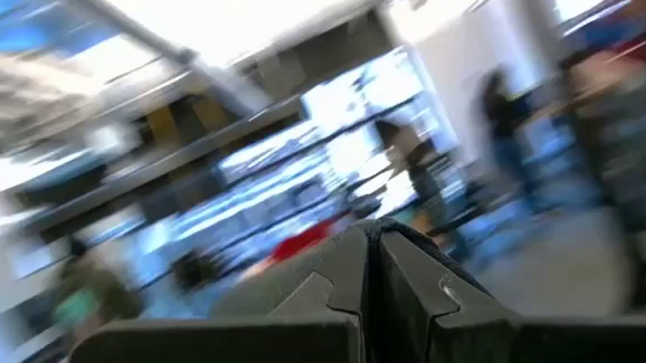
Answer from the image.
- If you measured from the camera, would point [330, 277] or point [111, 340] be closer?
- Point [111, 340]
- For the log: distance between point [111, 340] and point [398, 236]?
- 2.9 inches
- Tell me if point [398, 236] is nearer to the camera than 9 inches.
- Yep
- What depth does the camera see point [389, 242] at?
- 3.6 inches
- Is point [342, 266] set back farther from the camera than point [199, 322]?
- Yep
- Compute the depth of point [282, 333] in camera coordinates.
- 1.4 inches
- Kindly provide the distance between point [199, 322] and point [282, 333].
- 0.3 inches
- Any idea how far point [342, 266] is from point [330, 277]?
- 0.2 inches
